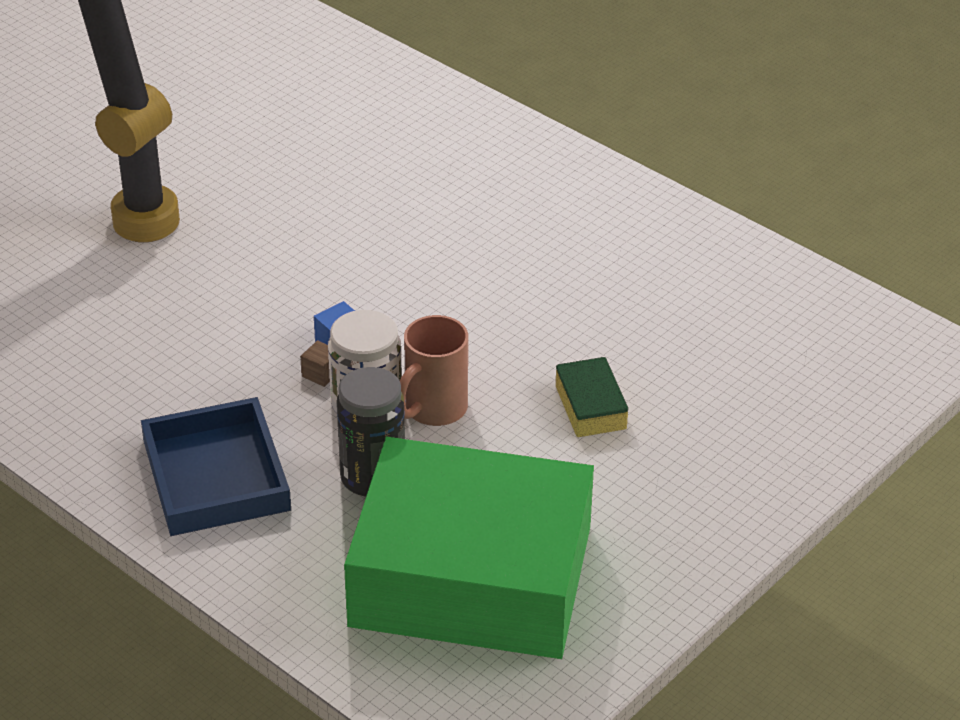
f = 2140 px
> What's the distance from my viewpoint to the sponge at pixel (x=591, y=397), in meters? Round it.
2.3 meters
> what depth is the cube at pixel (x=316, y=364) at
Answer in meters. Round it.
2.3 meters
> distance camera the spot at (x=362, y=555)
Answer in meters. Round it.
2.0 meters
